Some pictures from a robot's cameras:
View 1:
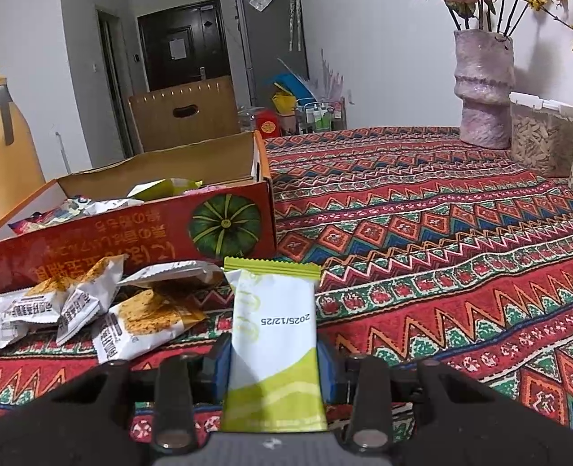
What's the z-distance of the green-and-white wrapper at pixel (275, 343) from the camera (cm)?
Approximately 13.1 centimetres.

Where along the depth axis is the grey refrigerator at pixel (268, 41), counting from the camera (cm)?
Around 266.6 centimetres.

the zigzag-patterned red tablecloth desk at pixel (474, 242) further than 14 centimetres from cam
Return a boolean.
true

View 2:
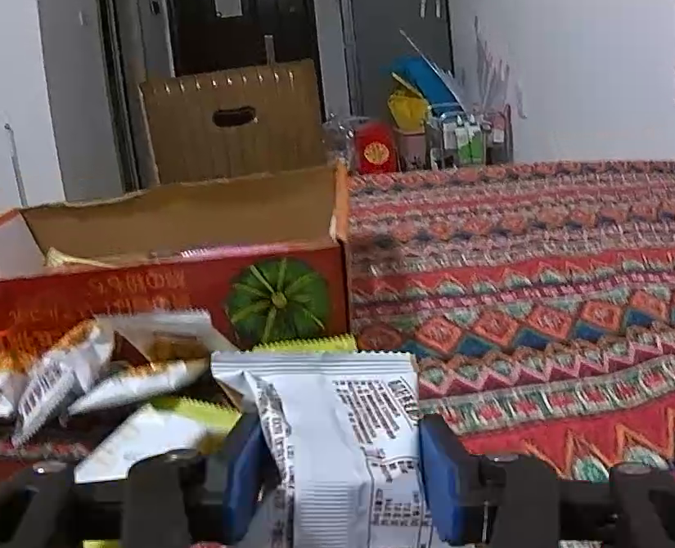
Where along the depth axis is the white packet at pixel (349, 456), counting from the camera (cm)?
About 12.4 centimetres.

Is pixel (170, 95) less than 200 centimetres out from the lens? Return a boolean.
true

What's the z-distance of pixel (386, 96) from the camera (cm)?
308.1 centimetres from the camera.

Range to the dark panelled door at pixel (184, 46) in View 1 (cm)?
Maybe 405.3 centimetres.

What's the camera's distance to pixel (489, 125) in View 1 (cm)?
Somewhere near 54.3 centimetres.

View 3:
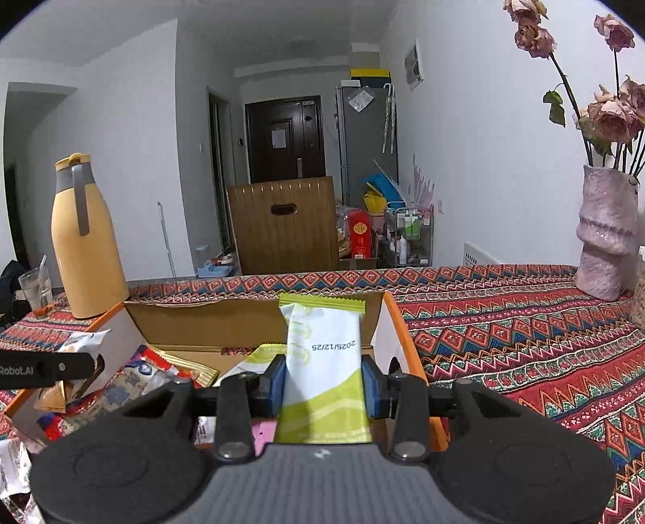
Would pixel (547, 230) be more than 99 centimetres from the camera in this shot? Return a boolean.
false

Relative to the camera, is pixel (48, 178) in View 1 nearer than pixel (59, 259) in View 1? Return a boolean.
false

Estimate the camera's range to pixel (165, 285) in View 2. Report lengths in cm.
Around 32.7 centimetres.

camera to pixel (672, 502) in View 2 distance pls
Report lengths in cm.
I'd estimate 7.5 centimetres.

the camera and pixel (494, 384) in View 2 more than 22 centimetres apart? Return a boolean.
true

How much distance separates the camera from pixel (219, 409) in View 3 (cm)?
About 7.3 centimetres.

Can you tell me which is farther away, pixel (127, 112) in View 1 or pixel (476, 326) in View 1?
The farther one is pixel (127, 112) in View 1.

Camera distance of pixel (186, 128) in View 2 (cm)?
The depth is 126.7 centimetres.

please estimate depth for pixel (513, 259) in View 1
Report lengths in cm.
Close to 23.9 centimetres.

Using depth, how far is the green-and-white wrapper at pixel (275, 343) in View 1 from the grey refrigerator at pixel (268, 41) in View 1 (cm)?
310.3 centimetres

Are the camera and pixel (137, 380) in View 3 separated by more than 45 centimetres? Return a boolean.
false

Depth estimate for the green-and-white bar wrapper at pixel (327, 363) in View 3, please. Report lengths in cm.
Estimated at 13.5 centimetres.

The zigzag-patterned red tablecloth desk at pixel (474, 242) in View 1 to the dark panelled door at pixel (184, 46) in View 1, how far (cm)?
~490.2 centimetres

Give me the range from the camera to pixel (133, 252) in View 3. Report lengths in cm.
Roughly 259.1 centimetres.

